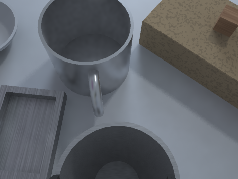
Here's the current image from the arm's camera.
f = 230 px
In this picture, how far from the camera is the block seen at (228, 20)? 23.5 cm
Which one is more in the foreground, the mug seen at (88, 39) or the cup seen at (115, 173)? the cup
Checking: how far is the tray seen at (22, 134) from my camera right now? 24.9 cm
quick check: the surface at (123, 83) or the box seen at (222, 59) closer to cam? the box seen at (222, 59)
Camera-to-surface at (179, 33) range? 25.3 cm
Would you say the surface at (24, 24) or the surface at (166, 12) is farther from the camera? the surface at (24, 24)
